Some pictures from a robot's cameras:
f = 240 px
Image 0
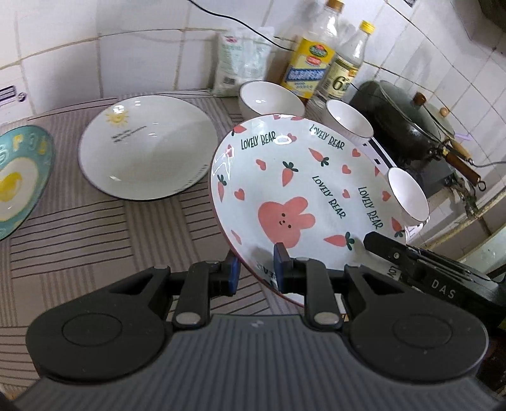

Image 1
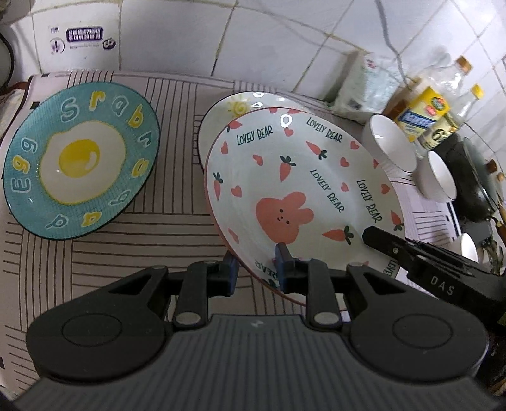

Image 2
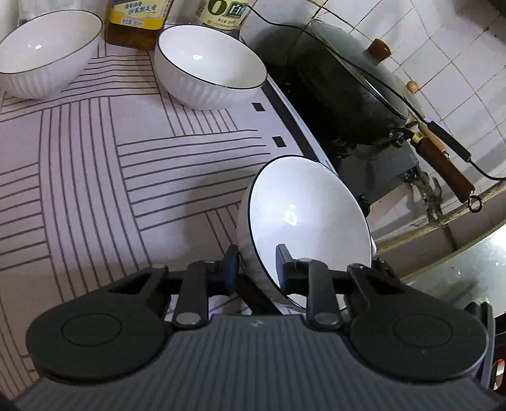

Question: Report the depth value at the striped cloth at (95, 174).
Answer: 6.0in

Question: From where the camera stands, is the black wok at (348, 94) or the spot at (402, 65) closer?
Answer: the black wok at (348, 94)

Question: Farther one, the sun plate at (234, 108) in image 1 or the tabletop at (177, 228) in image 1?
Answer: the sun plate

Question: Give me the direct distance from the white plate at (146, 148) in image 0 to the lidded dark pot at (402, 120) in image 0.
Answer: 22.9in

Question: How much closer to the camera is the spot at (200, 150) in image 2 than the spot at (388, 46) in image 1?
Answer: 3.5in

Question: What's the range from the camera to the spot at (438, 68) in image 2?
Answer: 23.9in

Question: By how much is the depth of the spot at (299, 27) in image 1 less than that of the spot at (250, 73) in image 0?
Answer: 4.9in

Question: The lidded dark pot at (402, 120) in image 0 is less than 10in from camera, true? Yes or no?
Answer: no

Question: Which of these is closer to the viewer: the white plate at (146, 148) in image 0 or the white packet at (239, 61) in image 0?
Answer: the white plate

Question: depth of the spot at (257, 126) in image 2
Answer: 10.8in

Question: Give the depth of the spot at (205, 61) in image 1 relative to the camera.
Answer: 12.3in

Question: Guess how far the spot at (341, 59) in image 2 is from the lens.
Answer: 11.1in

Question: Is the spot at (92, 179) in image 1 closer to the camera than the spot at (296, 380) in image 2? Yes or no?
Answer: no

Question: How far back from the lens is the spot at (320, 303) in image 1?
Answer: 2.6in

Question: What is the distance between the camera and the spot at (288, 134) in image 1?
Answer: 9.0in

